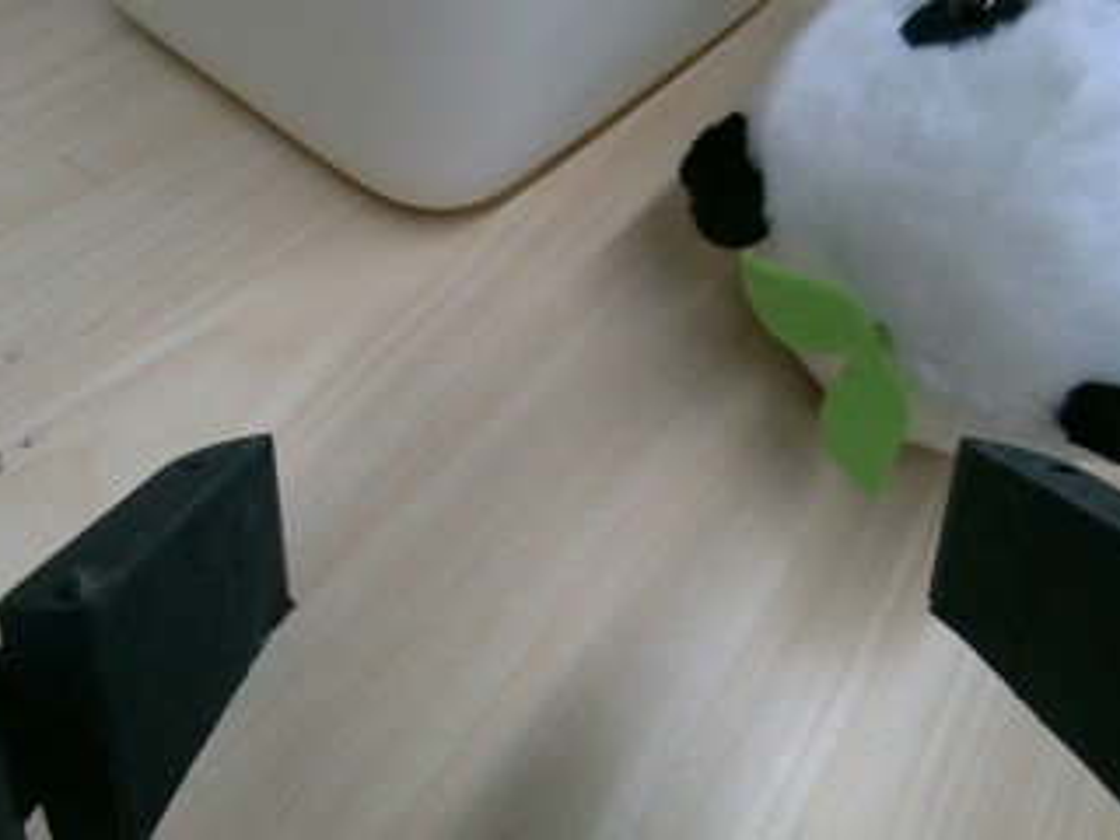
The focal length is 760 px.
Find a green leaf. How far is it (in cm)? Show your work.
Position in the image: (866, 407)
Edge pixels: (823, 401), (904, 433)
Span in pixels = sqrt((904 - 823)^2 + (433 - 401)^2) = 87 px
Real span ≈ 2.0 cm
Depth = focal length * real span / span in pixels = 760 * 2.0 / 87 = 17.5 cm
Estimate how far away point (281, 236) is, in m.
0.214
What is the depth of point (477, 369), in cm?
20.0
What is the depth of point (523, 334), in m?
0.208
